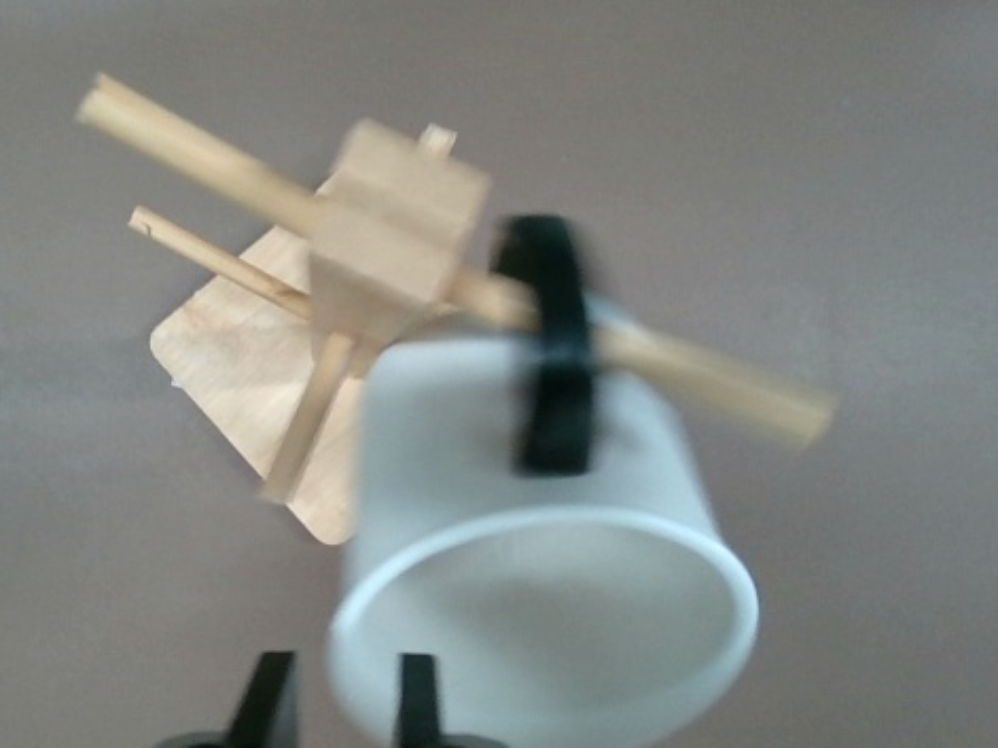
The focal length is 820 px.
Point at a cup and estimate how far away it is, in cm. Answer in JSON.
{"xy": [581, 609], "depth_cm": 21.4}
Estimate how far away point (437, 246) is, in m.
0.142
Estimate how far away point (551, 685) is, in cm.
21.4
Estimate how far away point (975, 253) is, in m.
0.516
